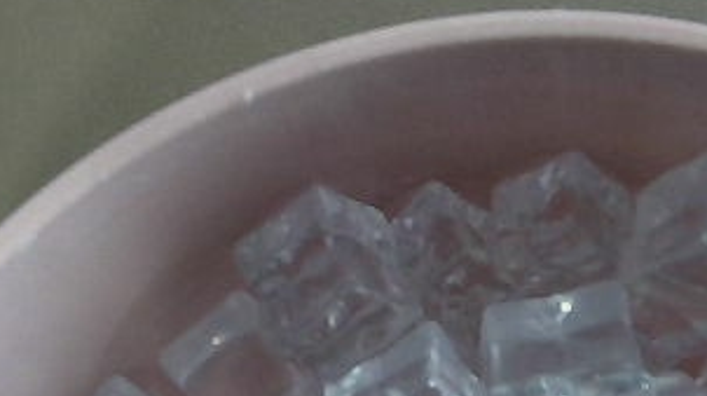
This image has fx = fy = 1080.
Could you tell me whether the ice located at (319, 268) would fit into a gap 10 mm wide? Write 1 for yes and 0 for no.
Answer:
0
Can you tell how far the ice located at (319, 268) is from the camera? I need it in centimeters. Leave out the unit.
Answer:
18.6
